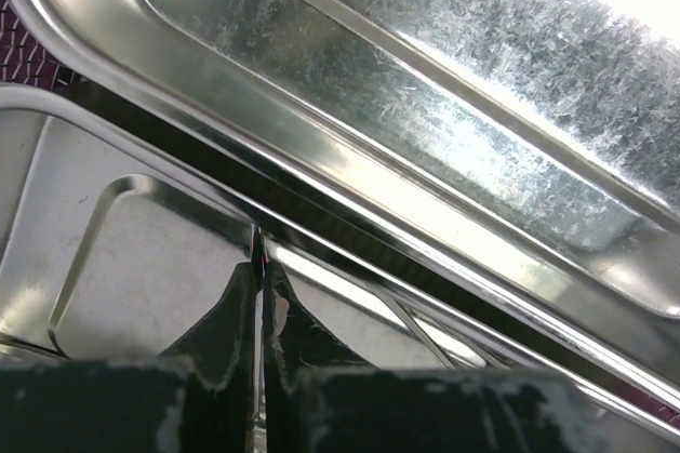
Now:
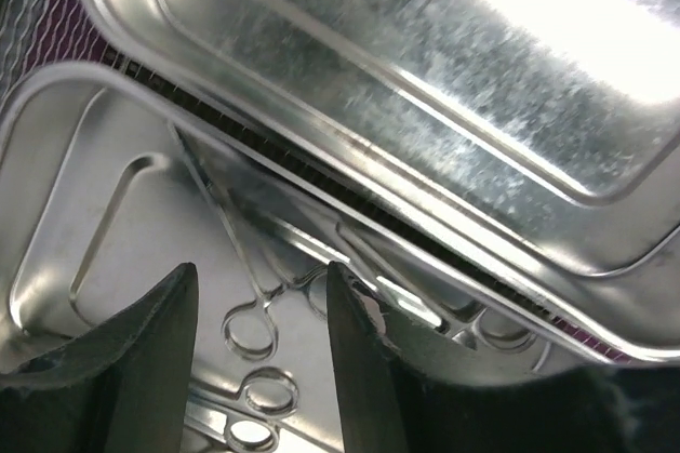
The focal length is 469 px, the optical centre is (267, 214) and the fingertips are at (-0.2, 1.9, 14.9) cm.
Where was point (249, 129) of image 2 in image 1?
[244, 165]
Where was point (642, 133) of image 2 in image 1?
out of view
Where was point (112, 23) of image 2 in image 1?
[55, 28]
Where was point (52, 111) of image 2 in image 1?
out of view
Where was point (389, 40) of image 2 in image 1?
[444, 29]
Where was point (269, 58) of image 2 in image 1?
[280, 54]
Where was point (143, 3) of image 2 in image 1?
out of view
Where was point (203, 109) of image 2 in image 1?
[185, 140]
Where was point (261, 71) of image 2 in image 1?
[268, 72]
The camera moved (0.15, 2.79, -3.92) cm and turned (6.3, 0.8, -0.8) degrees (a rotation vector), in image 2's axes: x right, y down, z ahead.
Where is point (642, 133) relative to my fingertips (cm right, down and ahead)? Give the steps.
Same point in image 1: out of view, so can't triangulate
Estimated depth ≈ 17.0 cm
Right of the camera ≈ 13.8 cm
Down from the camera ≈ -3.0 cm
Offset = (right, down, depth) - fingertips = (13.8, -3.0, 17.0) - (-0.2, 1.9, 14.9) = (14.0, -4.9, 2.1) cm
Would the fingertips close on that exact spot? no
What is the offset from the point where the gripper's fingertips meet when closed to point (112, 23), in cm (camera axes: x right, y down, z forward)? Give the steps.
Same point in image 1: (55, 28)
Lens distortion: small
Corrected for the turn = (55, 28) rotated by (-6.3, -0.8, 0.8) degrees = (57, 82)
Parallax in y = 82 - 23 = 59 px
Pixels from centre = 82 - 214 = -132 px
Depth = (focal length * move down - pixels from centre * move ahead) / parallax = (469 * 2.79 - (-132) * (-3.92)) / 59 = (1308.51 - 517.44) / 59 = 791.07 / 59 = 13.4 cm
Right of the camera = (x - centre x) * depth / focal length = (112 - 267) * 13.4 / 469 = -4.4 cm
Down from the camera = (y - centre y) * depth / focal length = (23 - 214) * 13.4 / 469 = -5.5 cm
Offset = (right, down, depth) - fingertips = (-4.4, -5.5, 13.4) - (-0.2, 1.9, 14.9) = (-4.2, -7.4, -1.5) cm
Would the fingertips close on that exact spot? no
